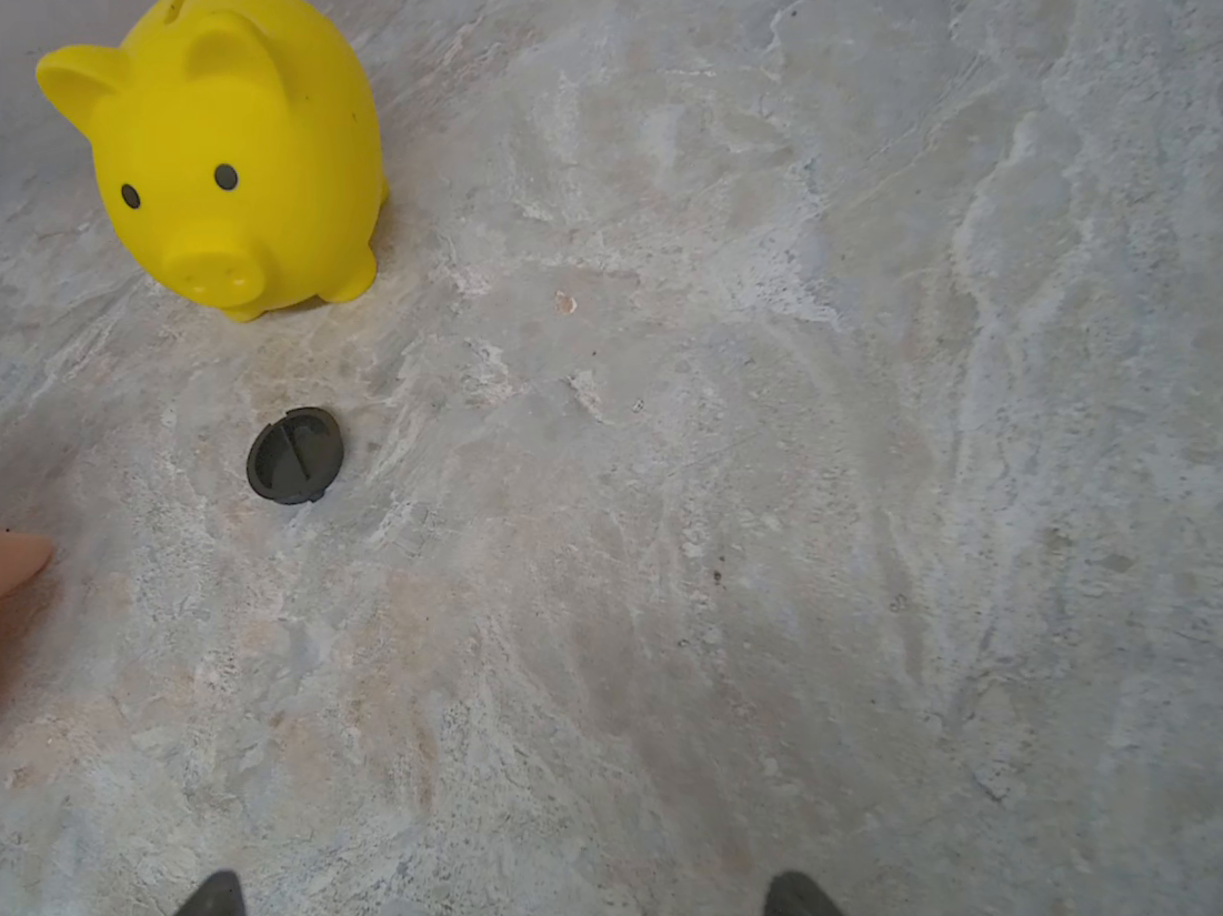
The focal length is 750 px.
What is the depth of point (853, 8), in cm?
31.8
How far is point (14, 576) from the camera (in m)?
0.271
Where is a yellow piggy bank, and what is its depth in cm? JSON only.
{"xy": [228, 117], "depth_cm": 24.1}
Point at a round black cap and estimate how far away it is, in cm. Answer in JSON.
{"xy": [294, 459], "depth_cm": 27.3}
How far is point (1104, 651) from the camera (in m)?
0.178
